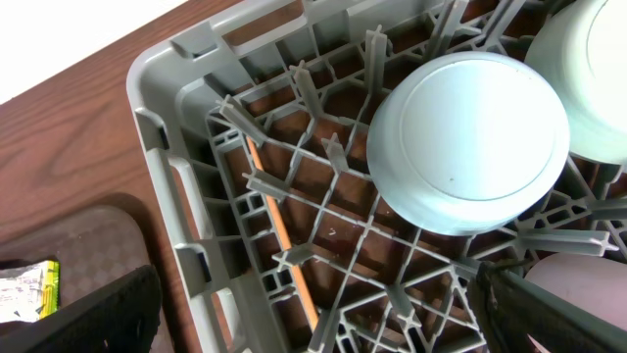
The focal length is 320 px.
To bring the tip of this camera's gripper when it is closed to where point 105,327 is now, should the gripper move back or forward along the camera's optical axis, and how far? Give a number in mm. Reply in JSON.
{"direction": "back", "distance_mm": 27}

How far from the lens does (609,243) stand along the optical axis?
22.8 cm

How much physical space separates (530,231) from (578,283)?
0.054 meters

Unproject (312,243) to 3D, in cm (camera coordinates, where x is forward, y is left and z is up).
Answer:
(26.5, -0.1, -5.7)

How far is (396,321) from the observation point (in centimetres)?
24.4

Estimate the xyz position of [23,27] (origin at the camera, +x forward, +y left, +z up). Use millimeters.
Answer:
(292, 266, 136)

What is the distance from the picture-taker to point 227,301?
0.215 meters

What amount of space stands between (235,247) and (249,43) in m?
0.162

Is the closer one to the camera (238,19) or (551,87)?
(551,87)

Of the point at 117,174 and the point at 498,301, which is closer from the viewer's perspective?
the point at 498,301

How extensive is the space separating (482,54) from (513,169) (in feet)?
0.227

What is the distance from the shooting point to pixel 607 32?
0.171 meters

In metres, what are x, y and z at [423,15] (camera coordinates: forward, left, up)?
(0.274, -0.098, 0.139)

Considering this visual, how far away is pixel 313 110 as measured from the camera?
0.257 m

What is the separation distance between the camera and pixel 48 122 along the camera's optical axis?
34.4 centimetres

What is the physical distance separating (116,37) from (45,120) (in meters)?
0.119

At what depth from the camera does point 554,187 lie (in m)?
0.240

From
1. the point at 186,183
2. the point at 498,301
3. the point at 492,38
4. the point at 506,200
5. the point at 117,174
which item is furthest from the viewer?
the point at 117,174

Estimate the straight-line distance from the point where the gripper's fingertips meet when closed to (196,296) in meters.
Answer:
0.115

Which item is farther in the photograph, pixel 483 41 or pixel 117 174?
pixel 117 174

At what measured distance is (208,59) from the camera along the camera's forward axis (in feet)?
0.779

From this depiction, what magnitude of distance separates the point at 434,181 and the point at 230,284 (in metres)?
0.149

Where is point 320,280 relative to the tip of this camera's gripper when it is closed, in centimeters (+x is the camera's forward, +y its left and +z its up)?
(17.0, -0.9, -5.3)

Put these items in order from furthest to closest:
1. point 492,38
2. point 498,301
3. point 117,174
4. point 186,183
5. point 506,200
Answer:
point 117,174 > point 492,38 > point 186,183 > point 506,200 > point 498,301

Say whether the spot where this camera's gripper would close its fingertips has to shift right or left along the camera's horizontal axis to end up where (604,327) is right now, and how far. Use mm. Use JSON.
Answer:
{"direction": "right", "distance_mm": 53}

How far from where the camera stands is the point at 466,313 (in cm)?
8.3

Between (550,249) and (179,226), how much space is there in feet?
0.764
